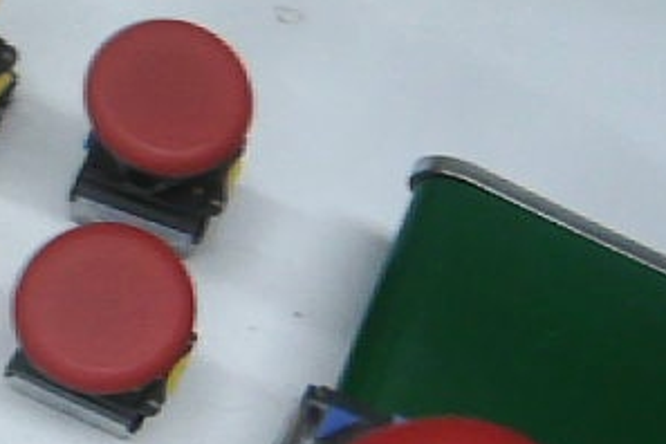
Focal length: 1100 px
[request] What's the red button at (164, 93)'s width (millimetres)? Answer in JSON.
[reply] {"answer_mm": 37}
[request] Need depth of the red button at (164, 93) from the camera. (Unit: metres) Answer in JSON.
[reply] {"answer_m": 0.256}
